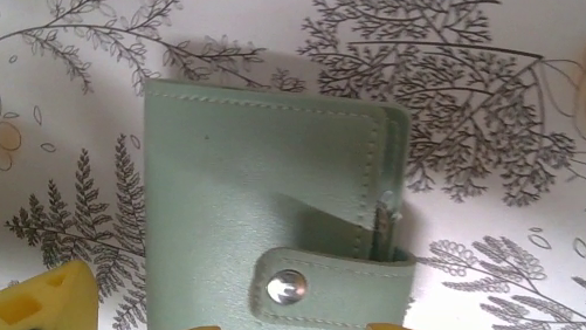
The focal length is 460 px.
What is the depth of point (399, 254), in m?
0.134
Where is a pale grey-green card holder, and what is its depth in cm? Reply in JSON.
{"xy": [250, 218], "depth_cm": 13.0}
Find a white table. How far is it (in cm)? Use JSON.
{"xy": [497, 32], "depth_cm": 11.8}
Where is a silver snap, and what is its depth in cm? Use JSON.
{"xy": [285, 288], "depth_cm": 11.9}
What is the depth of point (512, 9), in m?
0.116
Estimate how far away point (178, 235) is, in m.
0.139
